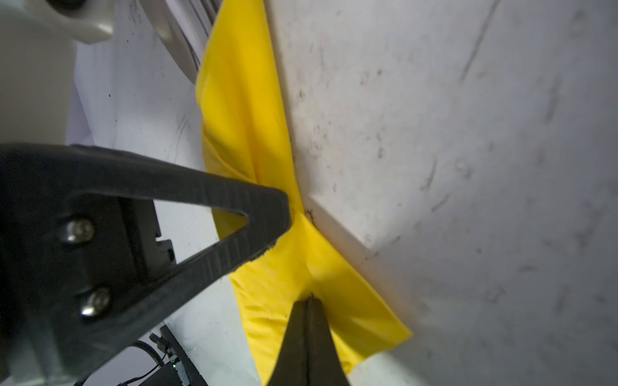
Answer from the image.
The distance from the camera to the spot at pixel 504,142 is 4.8 cm.
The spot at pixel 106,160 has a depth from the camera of 6.2 cm.
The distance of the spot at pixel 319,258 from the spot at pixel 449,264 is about 4.5 cm.
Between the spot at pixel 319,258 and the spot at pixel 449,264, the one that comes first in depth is the spot at pixel 449,264.
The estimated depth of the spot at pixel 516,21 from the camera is 4.3 cm.
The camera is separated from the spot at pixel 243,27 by 7.5 cm.
